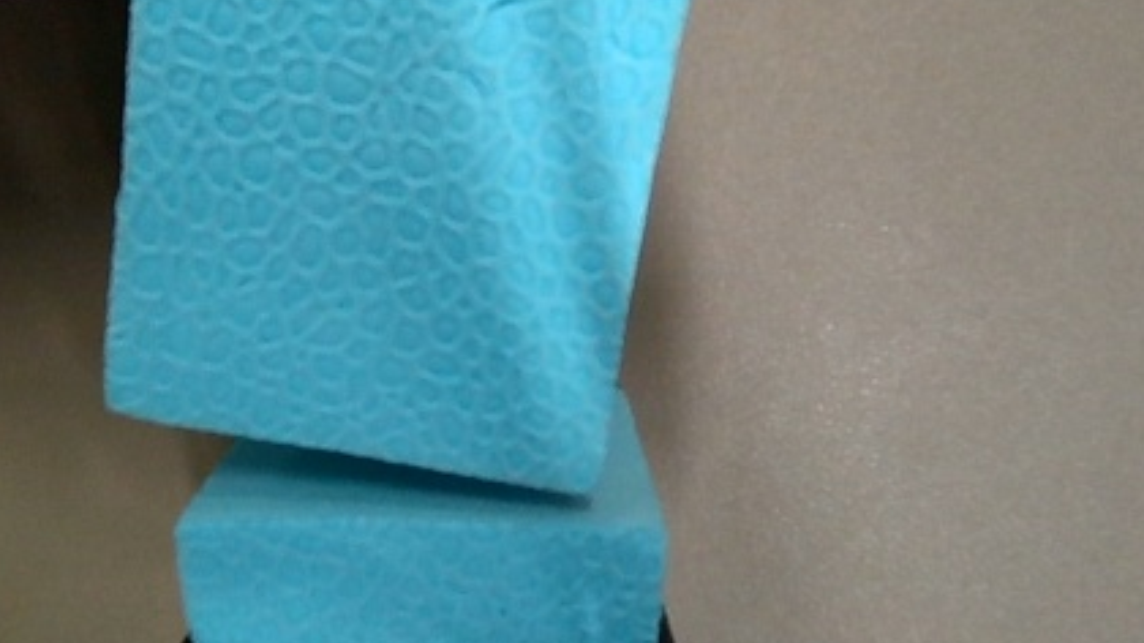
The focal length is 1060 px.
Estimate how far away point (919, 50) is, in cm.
16.4
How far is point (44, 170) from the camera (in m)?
0.178
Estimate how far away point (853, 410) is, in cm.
17.7
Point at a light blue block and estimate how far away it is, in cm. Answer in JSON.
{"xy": [396, 126], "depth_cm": 11.3}
